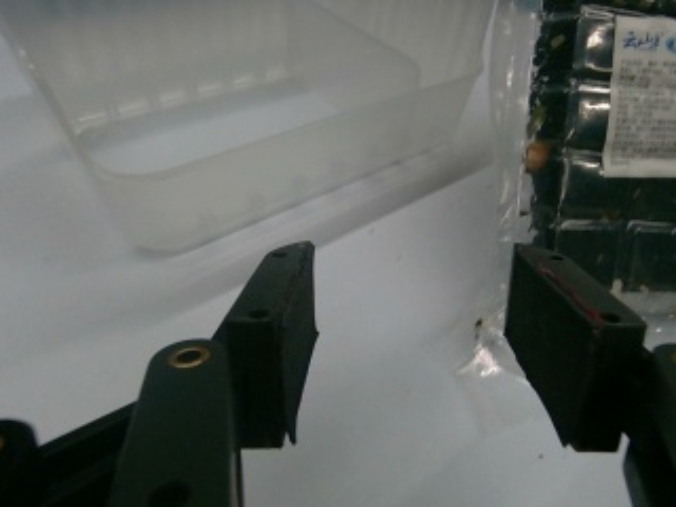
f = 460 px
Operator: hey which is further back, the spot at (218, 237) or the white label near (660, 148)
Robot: The spot at (218, 237)
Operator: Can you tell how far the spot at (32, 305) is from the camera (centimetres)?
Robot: 19.8 centimetres
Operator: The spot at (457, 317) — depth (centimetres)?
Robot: 20.7 centimetres
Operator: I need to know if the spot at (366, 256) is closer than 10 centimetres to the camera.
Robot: No
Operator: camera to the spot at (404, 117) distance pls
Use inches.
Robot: 9.9 inches
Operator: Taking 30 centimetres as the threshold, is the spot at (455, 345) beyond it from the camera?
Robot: No
